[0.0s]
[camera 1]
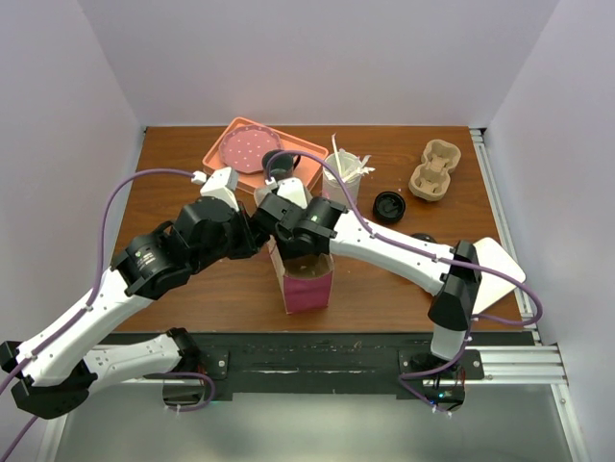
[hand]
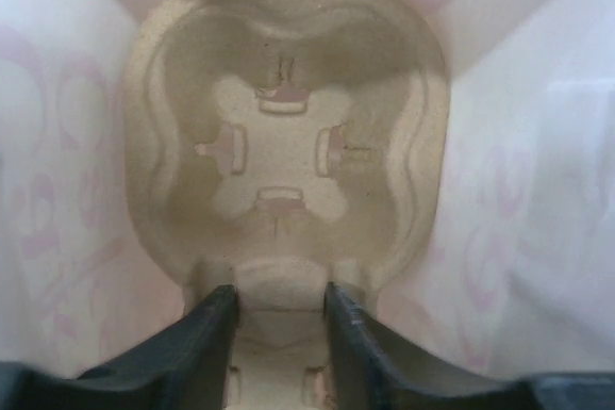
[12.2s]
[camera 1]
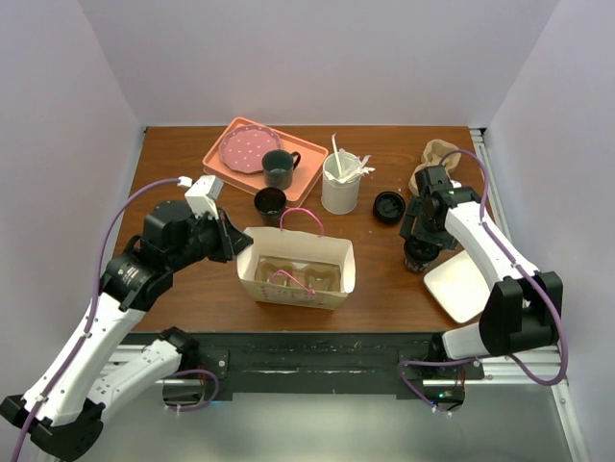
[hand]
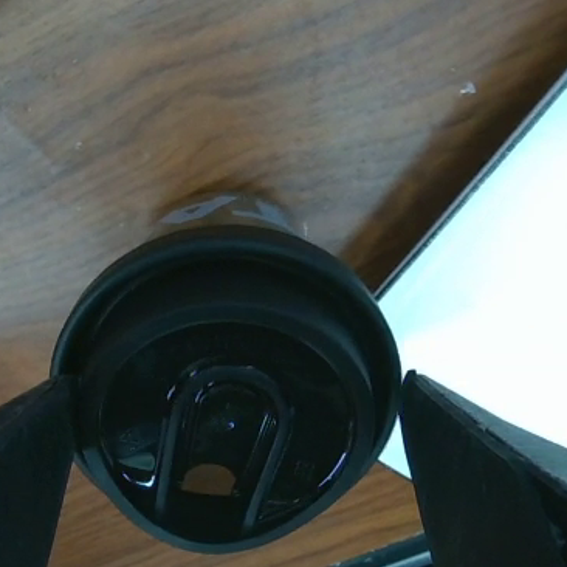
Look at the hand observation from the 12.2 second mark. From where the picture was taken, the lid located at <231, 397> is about 14.1 cm away.
